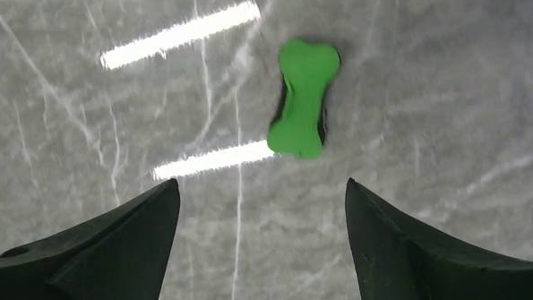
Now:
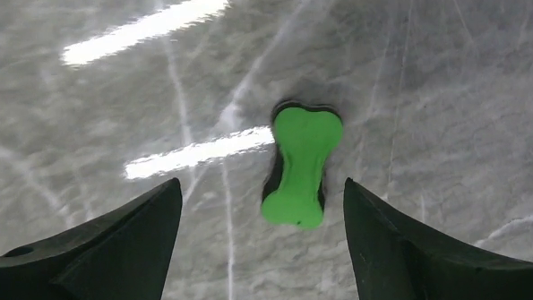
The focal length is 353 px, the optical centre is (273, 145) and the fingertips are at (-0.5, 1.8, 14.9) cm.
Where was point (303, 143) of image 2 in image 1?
[304, 75]
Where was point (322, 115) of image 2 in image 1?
[322, 48]
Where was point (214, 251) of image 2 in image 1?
[225, 188]
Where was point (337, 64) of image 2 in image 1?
[337, 6]
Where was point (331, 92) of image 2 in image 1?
[332, 33]
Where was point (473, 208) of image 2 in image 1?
[464, 150]
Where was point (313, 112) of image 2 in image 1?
[314, 45]
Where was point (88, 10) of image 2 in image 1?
out of view
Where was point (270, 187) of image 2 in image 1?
[275, 119]
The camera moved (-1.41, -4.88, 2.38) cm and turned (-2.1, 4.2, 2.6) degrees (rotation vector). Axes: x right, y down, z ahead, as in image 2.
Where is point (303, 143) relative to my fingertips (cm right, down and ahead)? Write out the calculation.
Match in image 1: (304, 75)
Lens distortion: small
With the camera's turn undone = (304, 75) rotated by (2.1, -4.2, -2.6) degrees = (275, 61)
Shift in y = 61 − 143 = -82 px
Pixels from centre = 61 − 145 = -84 px
Depth = (focal length × move down − pixels from centre × move ahead) ÷ shift = (353 × (-4.88) − (-84) × 2.38) ÷ (-82) = (-1722.64 − (-199.92)) ÷ (-82) = -1522.72 ÷ (-82) = 18.6 cm
Right of the camera = (x − centre x) × depth ÷ focal length = (303 − 273) × 18.6 ÷ 353 = 1.6 cm
Down from the camera = (y − centre y) × depth ÷ focal length = (143 − 145) × 18.6 ÷ 353 = -0.1 cm
From the fingertips = (right, down, depth) − fingertips = (1.6, -0.1, 18.6) − (-0.5, 1.8, 14.9) = (2.1, -1.9, 3.7) cm
Is that point where the fingertips would close? no
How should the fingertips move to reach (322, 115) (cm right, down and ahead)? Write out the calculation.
Match in image 1: (322, 48)
Lens distortion: small
With the camera's turn undone = (322, 48) rotated by (2.1, -4.2, -2.6) degrees = (291, 33)
Shift in y = 33 − 115 = -82 px
Pixels from centre = 33 − 145 = -112 px
Depth = (focal length × move down − pixels from centre × move ahead) ÷ shift = (353 × (-4.88) − (-112) × 2.38) ÷ (-82) = (-1722.64 − (-266.56)) ÷ (-82) = -1456.08 ÷ (-82) = 17.8 cm
Right of the camera = (x − centre x) × depth ÷ focal length = (322 − 273) × 17.8 ÷ 353 = 2.5 cm
Down from the camera = (y − centre y) × depth ÷ focal length = (115 − 145) × 17.8 ÷ 353 = -1.5 cm
From the fingertips = (right, down, depth) − fingertips = (2.5, -1.5, 17.8) − (-0.5, 1.8, 14.9) = (3.0, -3.3, 2.9) cm
Is that point where the fingertips would close? no
